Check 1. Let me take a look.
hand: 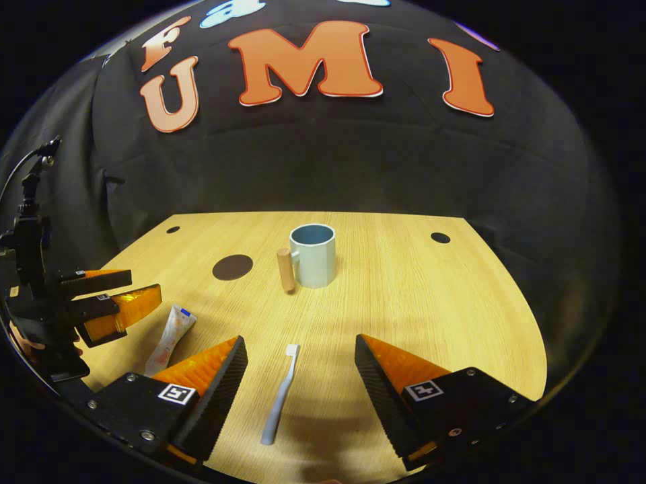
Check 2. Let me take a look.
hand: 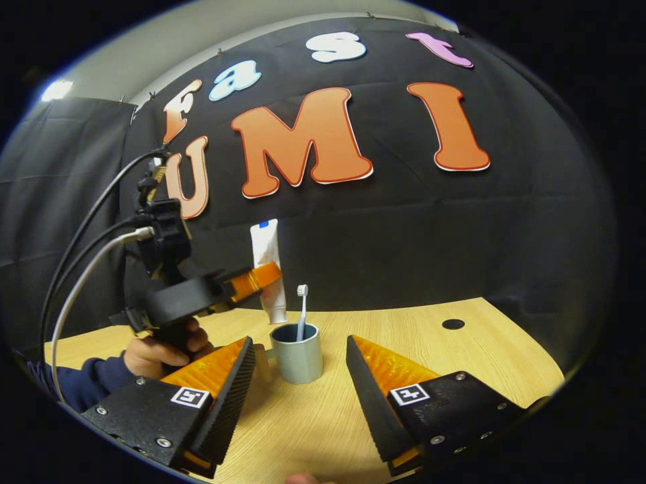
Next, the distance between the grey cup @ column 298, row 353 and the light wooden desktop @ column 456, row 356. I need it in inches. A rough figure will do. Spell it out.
eleven inches
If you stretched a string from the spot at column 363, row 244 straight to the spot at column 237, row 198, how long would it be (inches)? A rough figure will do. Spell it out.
fifteen inches
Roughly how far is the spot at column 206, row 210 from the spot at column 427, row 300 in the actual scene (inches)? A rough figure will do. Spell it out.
twenty-nine inches
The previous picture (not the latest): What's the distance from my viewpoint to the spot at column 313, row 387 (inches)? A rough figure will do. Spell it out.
eight inches
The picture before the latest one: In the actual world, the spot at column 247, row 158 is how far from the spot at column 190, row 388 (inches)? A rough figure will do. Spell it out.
twenty-five inches
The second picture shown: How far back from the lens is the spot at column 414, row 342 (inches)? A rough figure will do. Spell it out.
fourteen inches
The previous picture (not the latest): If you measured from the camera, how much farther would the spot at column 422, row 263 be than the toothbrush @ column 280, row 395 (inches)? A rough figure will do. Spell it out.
nine inches
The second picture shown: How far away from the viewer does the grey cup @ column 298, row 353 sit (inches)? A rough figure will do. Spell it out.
eleven inches
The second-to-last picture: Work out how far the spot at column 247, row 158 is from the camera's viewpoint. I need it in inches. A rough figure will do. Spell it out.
twenty-two inches
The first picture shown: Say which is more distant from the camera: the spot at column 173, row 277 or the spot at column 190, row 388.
the spot at column 173, row 277
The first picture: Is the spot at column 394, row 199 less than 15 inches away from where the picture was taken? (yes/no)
no
